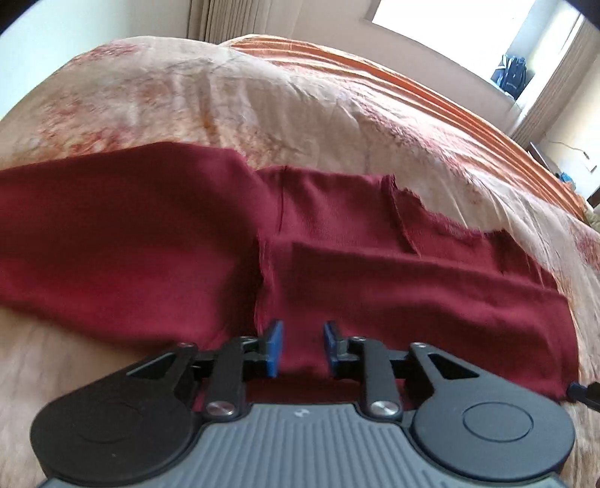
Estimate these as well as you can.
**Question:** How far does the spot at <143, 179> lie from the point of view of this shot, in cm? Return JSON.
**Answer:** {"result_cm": 15.3}

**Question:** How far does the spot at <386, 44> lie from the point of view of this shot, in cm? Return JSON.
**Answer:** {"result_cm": 160.9}

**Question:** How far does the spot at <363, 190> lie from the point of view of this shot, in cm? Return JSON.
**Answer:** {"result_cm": 22.9}

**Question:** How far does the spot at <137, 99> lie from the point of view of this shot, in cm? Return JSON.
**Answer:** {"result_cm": 18.5}

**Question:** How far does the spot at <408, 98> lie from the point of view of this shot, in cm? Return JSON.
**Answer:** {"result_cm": 79.0}

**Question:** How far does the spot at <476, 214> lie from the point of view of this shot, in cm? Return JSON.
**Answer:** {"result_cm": 27.6}

